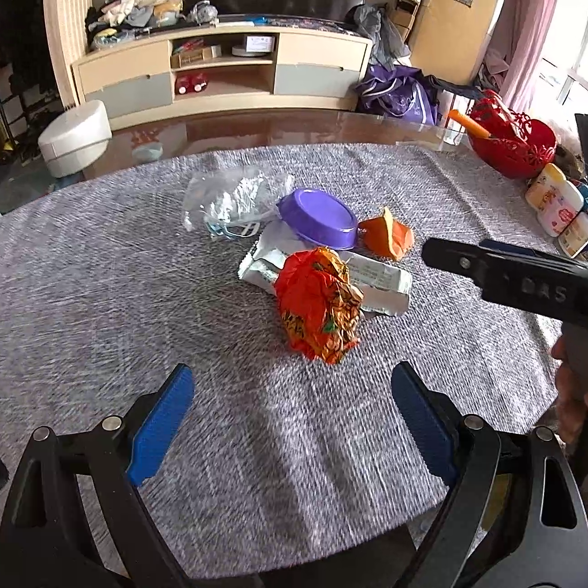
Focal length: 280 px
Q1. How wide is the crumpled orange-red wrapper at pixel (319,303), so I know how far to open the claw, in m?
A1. 0.053 metres

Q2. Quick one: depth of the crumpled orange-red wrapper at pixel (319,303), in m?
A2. 0.162 metres

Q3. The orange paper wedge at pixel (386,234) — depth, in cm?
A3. 22.1 centimetres

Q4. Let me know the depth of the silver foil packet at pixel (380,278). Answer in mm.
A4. 213 millimetres

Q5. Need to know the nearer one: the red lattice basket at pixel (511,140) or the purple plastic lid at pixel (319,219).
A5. the purple plastic lid

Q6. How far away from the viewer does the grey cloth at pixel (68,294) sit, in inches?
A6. 7.2 inches

